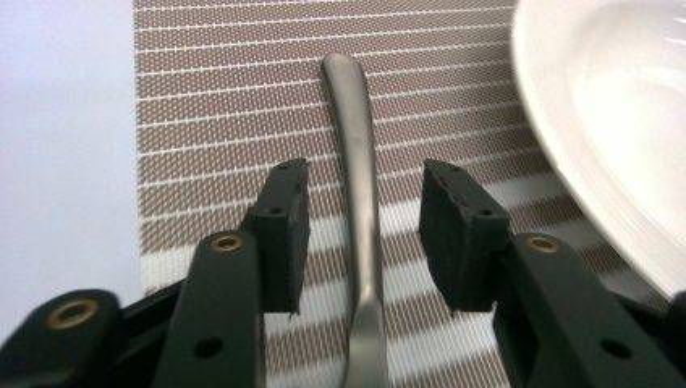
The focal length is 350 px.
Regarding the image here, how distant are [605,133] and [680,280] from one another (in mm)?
77

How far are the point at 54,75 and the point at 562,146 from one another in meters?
0.188

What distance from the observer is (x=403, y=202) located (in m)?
0.133

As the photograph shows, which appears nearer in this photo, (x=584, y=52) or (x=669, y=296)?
(x=669, y=296)

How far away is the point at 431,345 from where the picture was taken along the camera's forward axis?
112 mm

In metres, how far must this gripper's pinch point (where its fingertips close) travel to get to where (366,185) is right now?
0.018

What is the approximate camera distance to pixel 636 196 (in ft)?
0.456

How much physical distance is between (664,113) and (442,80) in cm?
10.4

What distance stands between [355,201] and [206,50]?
95 mm

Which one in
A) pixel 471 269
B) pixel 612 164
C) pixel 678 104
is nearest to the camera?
pixel 471 269

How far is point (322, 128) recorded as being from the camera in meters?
0.142

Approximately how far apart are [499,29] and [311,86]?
110 mm

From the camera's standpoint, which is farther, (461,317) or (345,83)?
(345,83)

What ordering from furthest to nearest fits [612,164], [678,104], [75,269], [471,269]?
1. [678,104]
2. [612,164]
3. [75,269]
4. [471,269]

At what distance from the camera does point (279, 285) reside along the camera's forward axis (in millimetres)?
78

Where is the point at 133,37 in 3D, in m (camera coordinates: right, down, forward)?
(-0.089, -0.067, 0.149)

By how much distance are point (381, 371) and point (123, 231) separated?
9.3 centimetres

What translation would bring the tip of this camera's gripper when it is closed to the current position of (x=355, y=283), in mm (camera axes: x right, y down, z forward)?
(-6, 23, 2)

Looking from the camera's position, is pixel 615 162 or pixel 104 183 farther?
pixel 615 162

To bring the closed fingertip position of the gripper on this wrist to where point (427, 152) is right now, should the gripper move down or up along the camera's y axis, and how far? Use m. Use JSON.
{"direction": "up", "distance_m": 0.023}

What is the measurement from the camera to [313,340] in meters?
0.108

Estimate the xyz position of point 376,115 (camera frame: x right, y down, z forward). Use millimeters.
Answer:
(15, -33, 149)

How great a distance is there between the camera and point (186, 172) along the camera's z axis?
0.414 ft

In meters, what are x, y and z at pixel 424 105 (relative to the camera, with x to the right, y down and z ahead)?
(0.037, -0.039, 0.155)

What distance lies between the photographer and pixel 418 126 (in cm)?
14.9

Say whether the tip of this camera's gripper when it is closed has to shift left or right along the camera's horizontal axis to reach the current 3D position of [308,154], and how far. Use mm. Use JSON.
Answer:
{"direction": "left", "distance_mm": 24}

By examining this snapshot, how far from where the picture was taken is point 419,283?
0.395 ft
